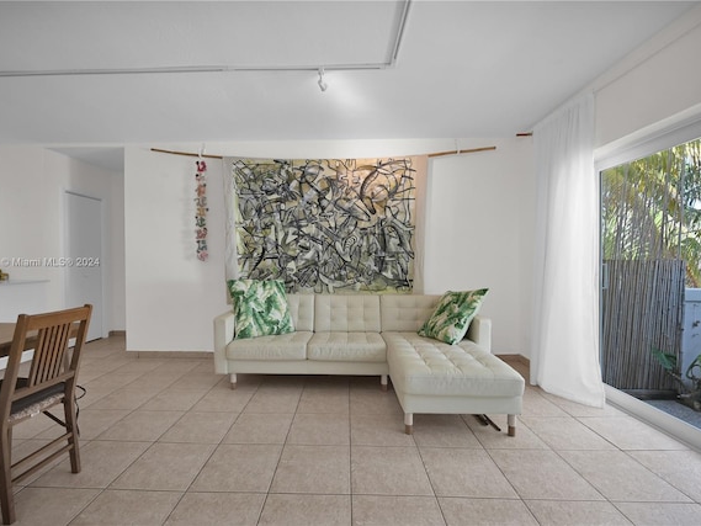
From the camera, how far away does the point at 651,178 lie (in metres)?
2.45

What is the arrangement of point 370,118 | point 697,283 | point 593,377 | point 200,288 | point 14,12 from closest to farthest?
point 14,12
point 697,283
point 593,377
point 370,118
point 200,288

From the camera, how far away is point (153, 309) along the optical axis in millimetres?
3706

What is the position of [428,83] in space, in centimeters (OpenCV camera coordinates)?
(56, -132, 252)

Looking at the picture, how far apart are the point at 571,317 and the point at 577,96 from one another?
1.73 meters

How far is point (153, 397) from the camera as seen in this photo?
105 inches

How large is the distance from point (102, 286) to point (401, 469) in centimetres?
464

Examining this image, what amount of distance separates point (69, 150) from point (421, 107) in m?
3.98

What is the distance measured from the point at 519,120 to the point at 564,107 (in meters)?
0.42

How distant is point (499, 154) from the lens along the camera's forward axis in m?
3.69

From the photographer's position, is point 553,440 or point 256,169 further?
point 256,169

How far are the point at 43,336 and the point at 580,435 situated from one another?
9.88 feet

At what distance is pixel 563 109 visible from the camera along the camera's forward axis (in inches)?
113

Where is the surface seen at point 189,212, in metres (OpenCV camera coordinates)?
(-1.80, -0.56, 3.68)

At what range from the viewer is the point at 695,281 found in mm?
2201

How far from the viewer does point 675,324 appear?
2332 millimetres

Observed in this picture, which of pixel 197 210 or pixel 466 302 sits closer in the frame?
pixel 466 302

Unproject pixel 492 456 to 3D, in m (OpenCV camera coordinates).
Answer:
(0.80, 1.10, 1.96)

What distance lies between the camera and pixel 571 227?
274 cm

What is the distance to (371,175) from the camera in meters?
3.56

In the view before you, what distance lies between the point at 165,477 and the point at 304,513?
2.53 feet

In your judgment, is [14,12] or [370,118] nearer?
[14,12]

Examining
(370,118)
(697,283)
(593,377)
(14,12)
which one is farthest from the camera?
(370,118)
